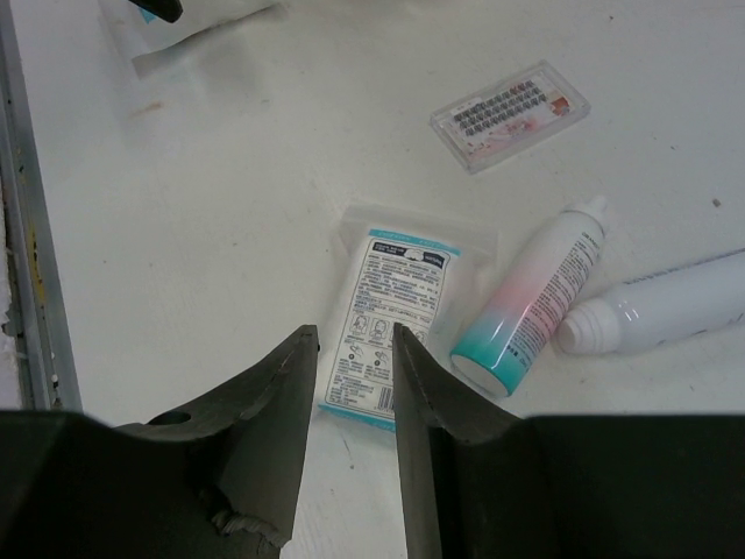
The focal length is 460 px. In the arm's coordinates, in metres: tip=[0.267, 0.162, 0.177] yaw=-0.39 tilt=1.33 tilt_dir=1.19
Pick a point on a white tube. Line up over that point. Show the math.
White tube: at (676, 303)
Where the gripper would land: (368, 407)
Offset right in the picture ≈ 0.186 m
Offset up in the picture ≈ 0.060 m
Picture right, in the arm's axes = (cos(yaw), sin(yaw)) = (cos(-0.39), sin(-0.39)) = (0.925, -0.380)
Picture up, in the arm's axes = (-sin(yaw), cos(yaw)) = (0.380, 0.925)
Move = offset right * picture right + offset up * picture up = 0.186 * (0.925, -0.380) + 0.060 * (0.380, 0.925) = (0.195, -0.015) m
Target = tip + move = (0.267, 0.162) + (0.195, -0.015) = (0.462, 0.147) m
Length of the move = sqrt(0.195^2 + (-0.015)^2) = 0.196 m
Lined up already (within 0.02 m)? 0.196 >= 0.02, so no
